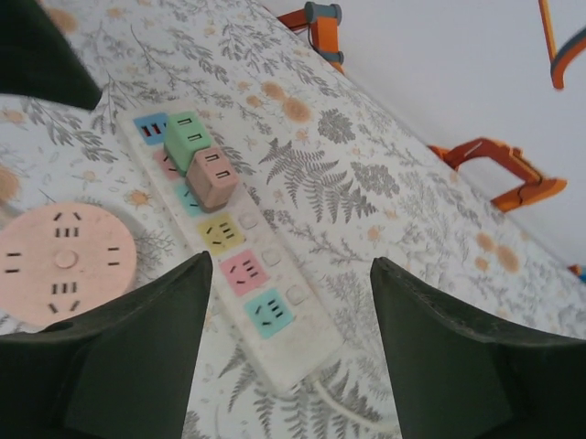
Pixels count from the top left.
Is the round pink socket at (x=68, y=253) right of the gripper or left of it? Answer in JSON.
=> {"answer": "left"}
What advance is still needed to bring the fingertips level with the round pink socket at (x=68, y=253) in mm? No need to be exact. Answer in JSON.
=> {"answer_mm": 74}
